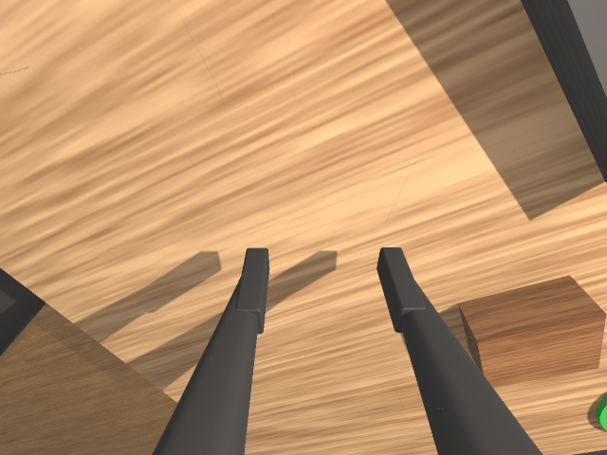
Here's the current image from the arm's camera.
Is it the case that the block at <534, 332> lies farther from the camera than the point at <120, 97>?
Yes.
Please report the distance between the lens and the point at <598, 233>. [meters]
0.139 meters.
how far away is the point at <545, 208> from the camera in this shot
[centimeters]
13.3 centimeters.
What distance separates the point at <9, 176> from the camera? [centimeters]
12.9 centimeters.
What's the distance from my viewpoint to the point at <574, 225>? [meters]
0.137 meters.
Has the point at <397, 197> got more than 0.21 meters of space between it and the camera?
No.
